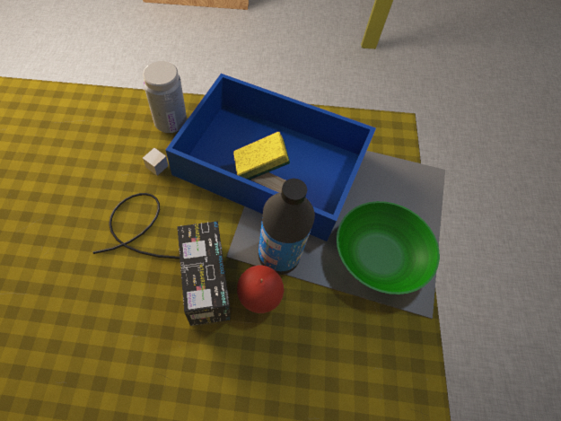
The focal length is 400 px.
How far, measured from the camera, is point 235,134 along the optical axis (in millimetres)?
770

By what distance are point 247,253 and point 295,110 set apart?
27.8 cm

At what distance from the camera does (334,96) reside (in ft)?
6.31

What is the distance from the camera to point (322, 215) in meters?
0.62

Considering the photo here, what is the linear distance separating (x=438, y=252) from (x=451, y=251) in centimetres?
102.7

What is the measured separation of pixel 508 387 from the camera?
1371 millimetres

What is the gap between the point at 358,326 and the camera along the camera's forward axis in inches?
24.47

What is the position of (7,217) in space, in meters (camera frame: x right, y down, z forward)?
(-0.473, 0.012, 0.646)

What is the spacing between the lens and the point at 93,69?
74.27 inches

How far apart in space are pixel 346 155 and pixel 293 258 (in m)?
0.27

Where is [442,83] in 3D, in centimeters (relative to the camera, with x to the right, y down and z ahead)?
(76.5, -60.3, 201.9)

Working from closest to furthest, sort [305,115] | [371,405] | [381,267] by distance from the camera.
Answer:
1. [371,405]
2. [381,267]
3. [305,115]

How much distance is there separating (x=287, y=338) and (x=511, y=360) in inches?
44.82

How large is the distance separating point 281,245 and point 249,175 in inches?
6.89

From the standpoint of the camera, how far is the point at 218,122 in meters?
0.78

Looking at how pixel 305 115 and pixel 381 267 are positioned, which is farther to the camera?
pixel 305 115

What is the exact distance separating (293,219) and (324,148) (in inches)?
11.87

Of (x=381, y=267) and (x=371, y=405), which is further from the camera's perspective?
(x=381, y=267)

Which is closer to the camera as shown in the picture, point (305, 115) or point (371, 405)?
point (371, 405)

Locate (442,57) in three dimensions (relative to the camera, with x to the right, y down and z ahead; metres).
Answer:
(0.799, -0.760, 2.110)

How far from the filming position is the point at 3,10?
6.710 ft

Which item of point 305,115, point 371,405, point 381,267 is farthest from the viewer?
point 305,115

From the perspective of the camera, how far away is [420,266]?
2.152 feet
